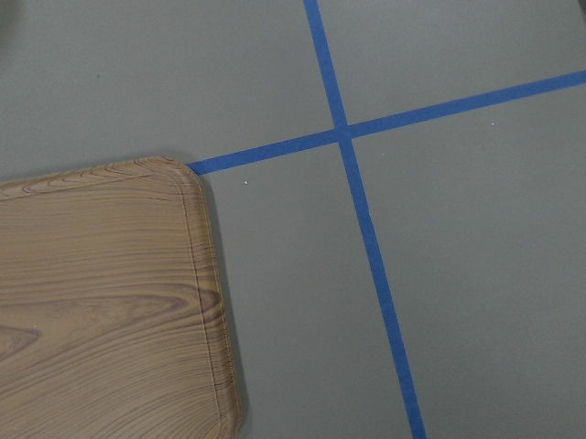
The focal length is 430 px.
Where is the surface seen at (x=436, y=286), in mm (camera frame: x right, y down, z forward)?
(104, 47, 312)

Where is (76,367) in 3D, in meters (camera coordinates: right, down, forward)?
(-0.143, 0.096, 0.281)

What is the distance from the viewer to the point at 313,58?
0.32 metres

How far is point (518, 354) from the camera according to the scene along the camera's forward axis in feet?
1.02

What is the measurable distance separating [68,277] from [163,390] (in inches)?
3.89

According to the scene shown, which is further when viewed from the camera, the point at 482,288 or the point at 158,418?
the point at 482,288

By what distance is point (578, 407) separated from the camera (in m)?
0.31

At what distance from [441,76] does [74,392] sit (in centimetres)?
34.1

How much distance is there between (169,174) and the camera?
0.967 ft

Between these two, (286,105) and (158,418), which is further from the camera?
(286,105)

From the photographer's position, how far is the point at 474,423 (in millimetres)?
307

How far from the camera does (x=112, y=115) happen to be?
0.30 m

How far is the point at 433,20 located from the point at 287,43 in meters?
0.11

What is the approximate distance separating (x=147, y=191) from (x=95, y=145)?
0.05 meters

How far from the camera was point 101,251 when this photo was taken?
288 mm

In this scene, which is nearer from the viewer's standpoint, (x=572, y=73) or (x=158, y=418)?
(x=158, y=418)

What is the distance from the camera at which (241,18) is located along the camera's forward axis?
314 mm

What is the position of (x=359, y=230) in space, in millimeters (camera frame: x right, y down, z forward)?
(48, 7, 311)

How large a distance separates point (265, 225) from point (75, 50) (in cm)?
18.6

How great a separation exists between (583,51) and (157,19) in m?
0.33

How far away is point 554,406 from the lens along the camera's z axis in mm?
311
